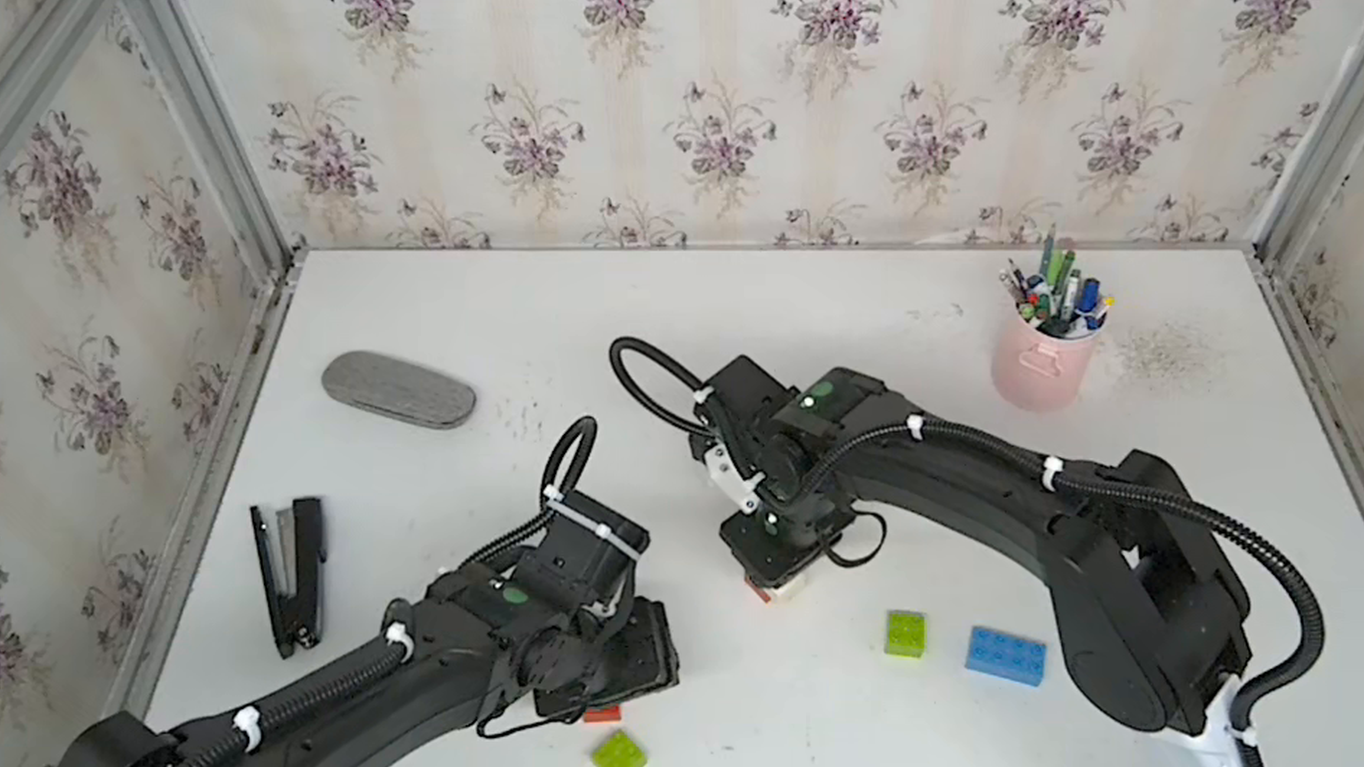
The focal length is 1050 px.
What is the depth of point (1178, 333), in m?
1.150
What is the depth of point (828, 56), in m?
1.087
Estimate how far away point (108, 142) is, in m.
0.928
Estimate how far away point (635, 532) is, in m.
0.706
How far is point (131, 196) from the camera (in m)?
0.988
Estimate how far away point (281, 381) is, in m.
1.093
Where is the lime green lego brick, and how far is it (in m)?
(619, 759), 0.840 m
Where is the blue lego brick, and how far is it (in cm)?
(989, 650), 89.7 cm
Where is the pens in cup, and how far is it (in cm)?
(1057, 302), 105.8 cm
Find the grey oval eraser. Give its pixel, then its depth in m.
(392, 385), 1.046 m
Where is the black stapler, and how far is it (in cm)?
(293, 537), 95.2 cm
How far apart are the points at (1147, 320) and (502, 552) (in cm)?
78.3
